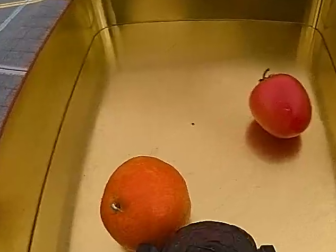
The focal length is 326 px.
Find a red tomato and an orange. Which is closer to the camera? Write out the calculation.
Red tomato: at (280, 105), depth ≈ 15.7 cm
Orange: at (146, 201), depth ≈ 12.1 cm
Comparison: 12.1 < 15.7
Closer to the camera: orange
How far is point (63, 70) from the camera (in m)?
0.181
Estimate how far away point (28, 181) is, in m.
0.146
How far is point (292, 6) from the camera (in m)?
0.215
